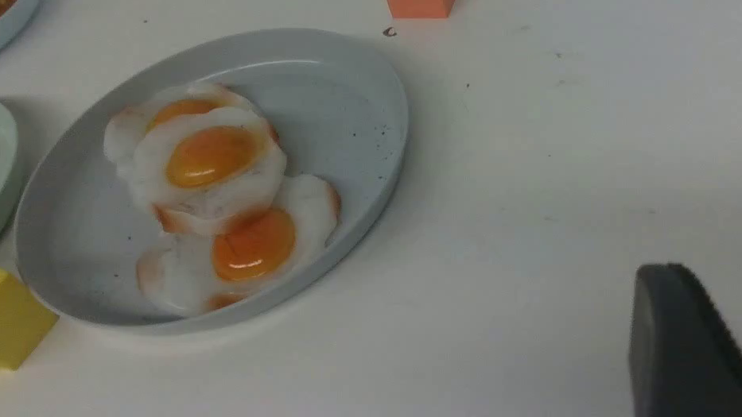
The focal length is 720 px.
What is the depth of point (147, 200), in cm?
32.5
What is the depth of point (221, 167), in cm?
32.6
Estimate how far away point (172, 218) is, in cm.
31.4
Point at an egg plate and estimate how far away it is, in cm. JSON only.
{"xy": [343, 107], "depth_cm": 36.7}
